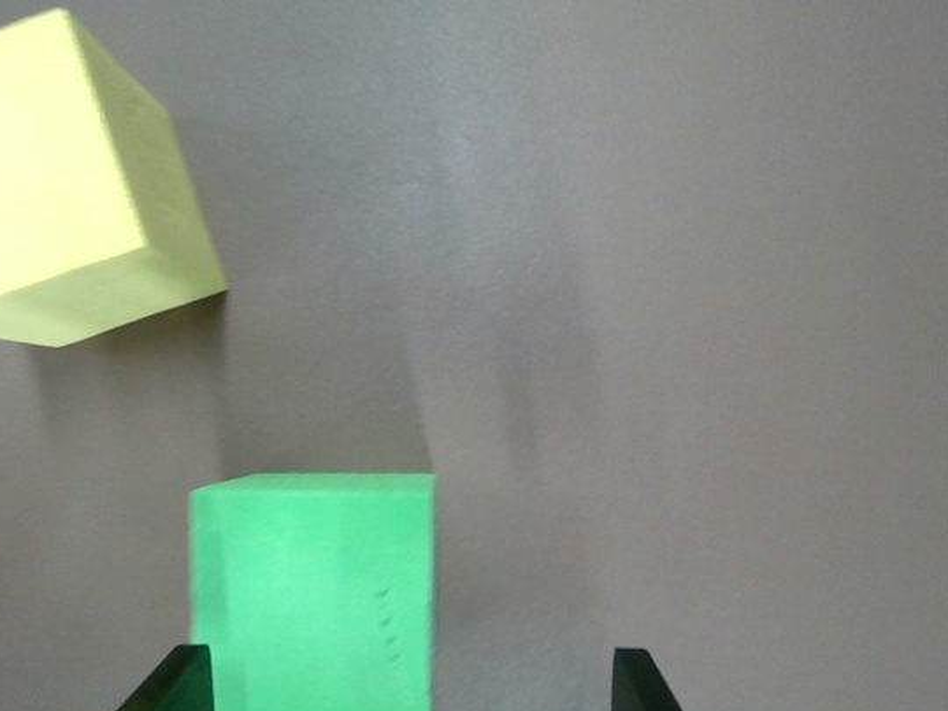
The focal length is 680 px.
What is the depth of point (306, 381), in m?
0.226
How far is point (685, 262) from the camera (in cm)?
22.7
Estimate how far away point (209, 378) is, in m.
0.226
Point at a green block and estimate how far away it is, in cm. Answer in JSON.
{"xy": [311, 562], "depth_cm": 16.9}
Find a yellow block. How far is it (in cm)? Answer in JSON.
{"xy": [46, 220], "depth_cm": 16.2}
